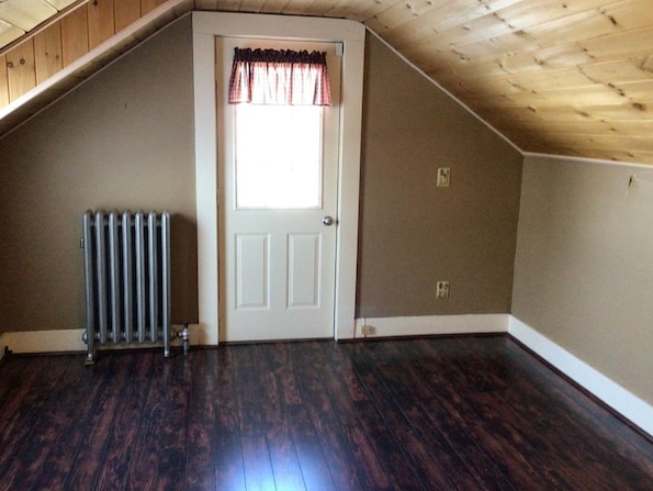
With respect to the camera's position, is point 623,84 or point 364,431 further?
point 364,431

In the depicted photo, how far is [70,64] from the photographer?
2743 millimetres

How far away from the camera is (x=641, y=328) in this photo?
120 inches

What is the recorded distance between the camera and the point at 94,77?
3.52 m

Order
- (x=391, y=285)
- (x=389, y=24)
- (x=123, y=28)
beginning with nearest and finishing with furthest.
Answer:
(x=123, y=28)
(x=389, y=24)
(x=391, y=285)

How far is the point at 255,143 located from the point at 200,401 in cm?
158

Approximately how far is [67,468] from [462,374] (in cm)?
222

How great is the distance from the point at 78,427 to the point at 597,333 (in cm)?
277

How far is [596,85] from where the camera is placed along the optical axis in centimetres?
249

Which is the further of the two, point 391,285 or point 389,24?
point 391,285

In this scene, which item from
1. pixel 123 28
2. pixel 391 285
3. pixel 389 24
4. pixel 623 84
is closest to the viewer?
pixel 623 84

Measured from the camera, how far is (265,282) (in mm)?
3994

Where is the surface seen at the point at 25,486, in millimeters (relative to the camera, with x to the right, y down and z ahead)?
(-1205, 963, 2421)

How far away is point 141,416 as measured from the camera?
302 cm

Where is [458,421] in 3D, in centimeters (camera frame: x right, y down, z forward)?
(66, 88, 307)

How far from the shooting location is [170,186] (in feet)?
12.3

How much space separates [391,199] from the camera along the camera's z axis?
4.03 m

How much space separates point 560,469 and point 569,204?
1.65 m

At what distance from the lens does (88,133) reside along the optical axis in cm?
358

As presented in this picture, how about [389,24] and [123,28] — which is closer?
[123,28]

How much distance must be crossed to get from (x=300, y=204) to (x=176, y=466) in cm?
186

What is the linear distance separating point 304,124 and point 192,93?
705 millimetres

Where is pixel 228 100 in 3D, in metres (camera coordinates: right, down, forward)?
(-0.59, -0.87, 3.67)
